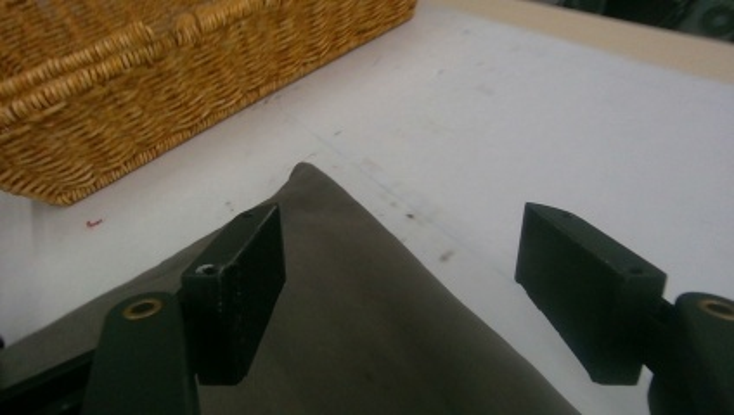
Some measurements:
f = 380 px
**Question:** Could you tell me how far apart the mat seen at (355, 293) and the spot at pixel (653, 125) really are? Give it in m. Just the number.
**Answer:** 0.200

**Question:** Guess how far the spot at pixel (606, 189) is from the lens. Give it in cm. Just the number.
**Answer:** 19.5

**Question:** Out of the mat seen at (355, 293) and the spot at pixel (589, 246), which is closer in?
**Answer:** spot at pixel (589, 246)

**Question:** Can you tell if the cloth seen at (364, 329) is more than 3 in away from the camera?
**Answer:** Yes

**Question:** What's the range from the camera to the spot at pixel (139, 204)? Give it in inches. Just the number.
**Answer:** 9.9

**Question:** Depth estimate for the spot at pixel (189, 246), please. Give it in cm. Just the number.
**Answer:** 21.7

